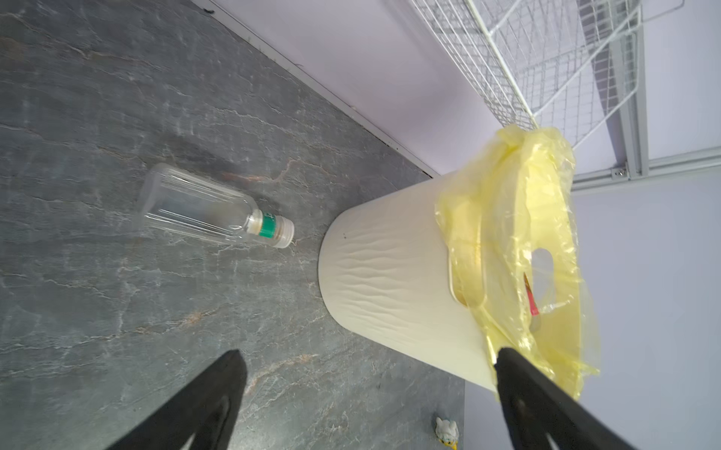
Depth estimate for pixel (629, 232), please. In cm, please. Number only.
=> 56.9
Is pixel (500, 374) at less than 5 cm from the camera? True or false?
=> False
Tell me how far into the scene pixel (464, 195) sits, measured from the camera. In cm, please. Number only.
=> 22.2
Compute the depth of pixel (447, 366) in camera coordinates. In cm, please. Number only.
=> 26.8
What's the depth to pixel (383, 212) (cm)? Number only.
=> 33.8
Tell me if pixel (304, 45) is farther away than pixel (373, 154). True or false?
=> False
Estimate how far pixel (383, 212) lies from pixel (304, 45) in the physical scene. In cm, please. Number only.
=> 29.1
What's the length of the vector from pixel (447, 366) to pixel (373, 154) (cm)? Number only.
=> 39.2
